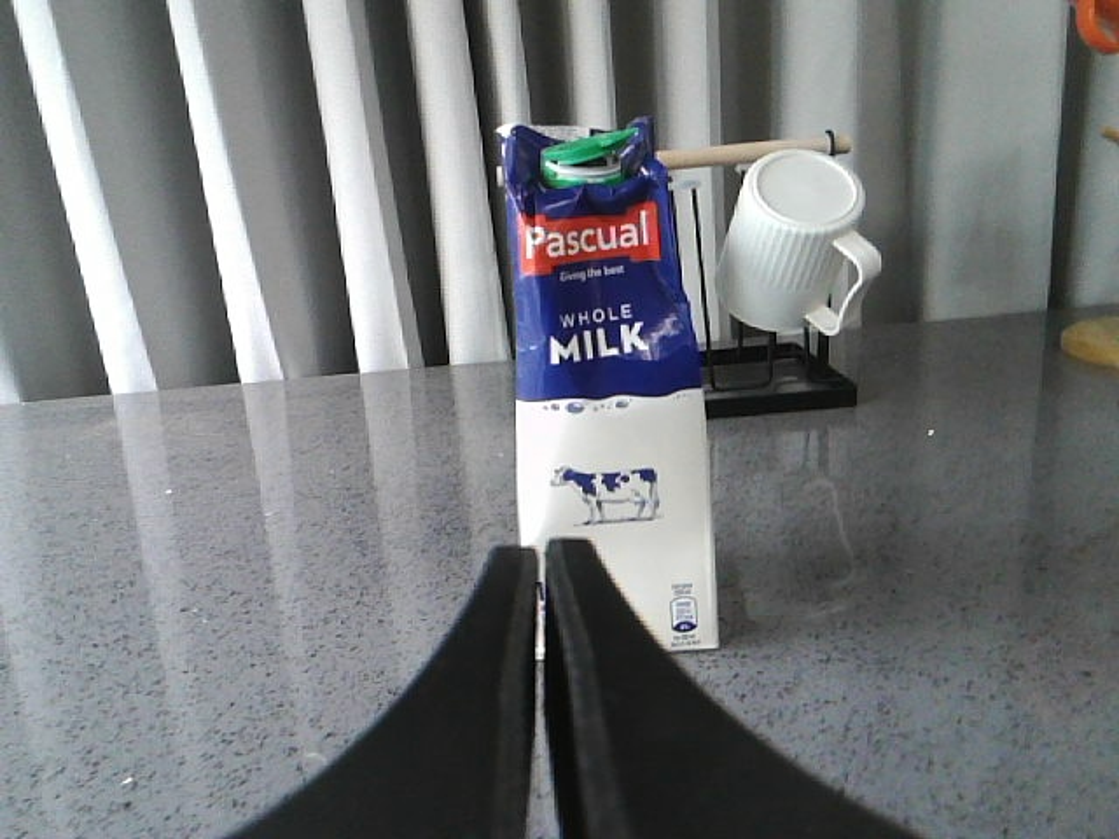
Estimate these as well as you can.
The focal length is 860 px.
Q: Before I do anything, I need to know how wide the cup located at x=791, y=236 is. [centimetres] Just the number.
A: 9.8
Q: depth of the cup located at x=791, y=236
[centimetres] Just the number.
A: 53.1
